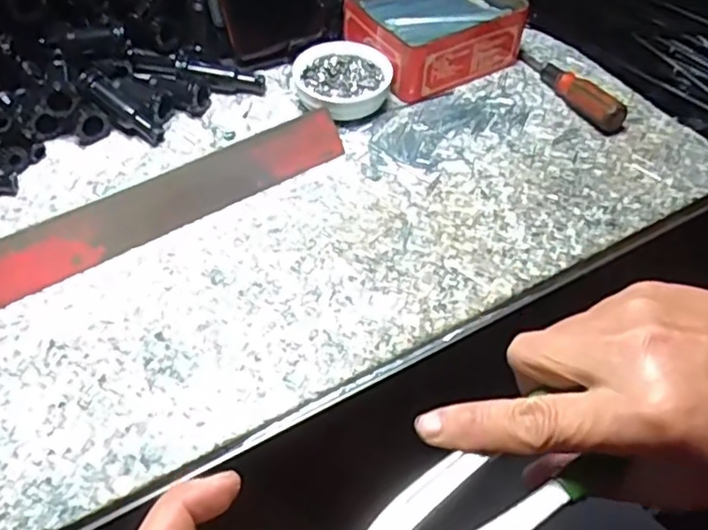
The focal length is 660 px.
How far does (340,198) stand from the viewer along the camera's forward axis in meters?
0.438

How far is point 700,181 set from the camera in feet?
1.497

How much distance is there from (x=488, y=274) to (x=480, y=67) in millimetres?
212

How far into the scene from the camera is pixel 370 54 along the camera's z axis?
505 millimetres

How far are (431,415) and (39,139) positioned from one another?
0.360m

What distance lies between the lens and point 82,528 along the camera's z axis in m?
0.301

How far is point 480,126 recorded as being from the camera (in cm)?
48.9

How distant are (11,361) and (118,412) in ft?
0.229

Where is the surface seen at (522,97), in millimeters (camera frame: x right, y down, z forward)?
(133, -132, 515)

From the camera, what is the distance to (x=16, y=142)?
1.439 ft

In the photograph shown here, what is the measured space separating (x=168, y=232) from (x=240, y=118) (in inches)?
4.79

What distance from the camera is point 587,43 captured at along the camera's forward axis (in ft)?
1.847

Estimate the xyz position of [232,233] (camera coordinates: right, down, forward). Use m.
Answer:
(-0.077, -0.020, 0.415)

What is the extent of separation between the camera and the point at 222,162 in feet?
1.390

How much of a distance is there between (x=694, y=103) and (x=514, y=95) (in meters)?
0.140

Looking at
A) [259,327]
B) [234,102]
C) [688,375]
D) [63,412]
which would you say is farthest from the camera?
[234,102]

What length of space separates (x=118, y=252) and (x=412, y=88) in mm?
245

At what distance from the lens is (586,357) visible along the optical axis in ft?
0.764

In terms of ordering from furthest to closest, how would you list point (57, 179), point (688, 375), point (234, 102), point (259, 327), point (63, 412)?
1. point (234, 102)
2. point (57, 179)
3. point (259, 327)
4. point (63, 412)
5. point (688, 375)

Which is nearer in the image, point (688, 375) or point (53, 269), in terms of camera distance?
point (688, 375)

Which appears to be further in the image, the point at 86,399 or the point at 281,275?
the point at 281,275

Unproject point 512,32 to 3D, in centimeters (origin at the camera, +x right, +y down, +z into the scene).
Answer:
(12.7, -18.6, 52.4)

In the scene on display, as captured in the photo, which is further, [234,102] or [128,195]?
[234,102]
